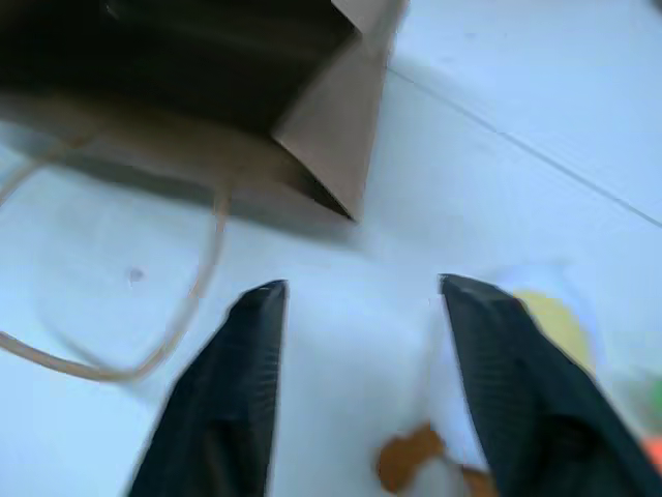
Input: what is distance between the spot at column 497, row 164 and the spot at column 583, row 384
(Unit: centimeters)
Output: approximately 21 centimeters
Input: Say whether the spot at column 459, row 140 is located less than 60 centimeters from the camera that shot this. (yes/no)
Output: yes
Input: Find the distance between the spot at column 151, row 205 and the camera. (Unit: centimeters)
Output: approximately 21 centimeters
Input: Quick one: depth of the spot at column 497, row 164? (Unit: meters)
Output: approximately 0.25 meters
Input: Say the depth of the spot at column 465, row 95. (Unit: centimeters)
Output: approximately 28 centimeters
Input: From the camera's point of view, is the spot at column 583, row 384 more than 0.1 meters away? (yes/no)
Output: no
